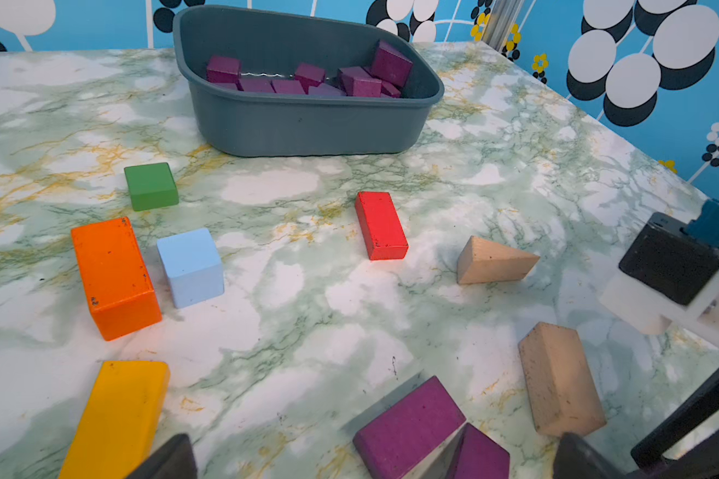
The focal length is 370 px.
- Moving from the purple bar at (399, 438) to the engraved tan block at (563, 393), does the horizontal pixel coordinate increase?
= yes
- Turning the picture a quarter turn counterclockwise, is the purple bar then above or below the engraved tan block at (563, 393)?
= below
